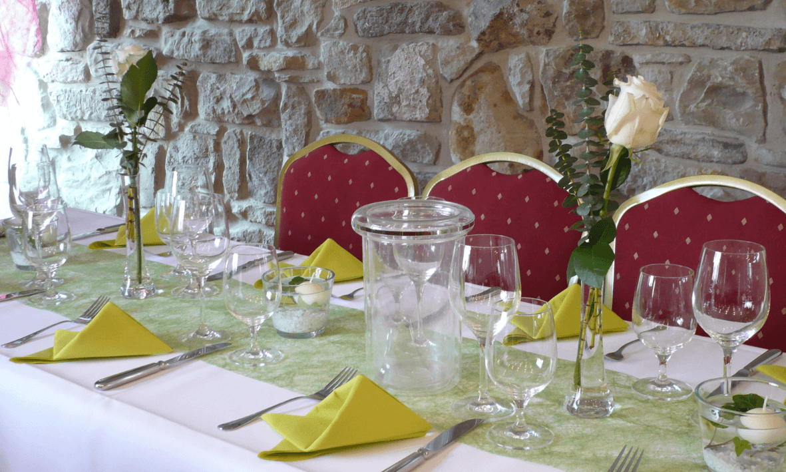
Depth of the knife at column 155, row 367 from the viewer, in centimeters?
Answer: 132.6 cm
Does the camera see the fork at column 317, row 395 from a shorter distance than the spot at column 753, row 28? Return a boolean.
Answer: true
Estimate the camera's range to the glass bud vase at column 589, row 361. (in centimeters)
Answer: 121.1 cm
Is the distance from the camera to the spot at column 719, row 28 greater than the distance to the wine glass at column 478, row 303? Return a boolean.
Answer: true
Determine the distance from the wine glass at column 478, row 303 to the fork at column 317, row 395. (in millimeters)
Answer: 225 mm
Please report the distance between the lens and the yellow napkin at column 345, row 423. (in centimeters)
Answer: 114.8 cm
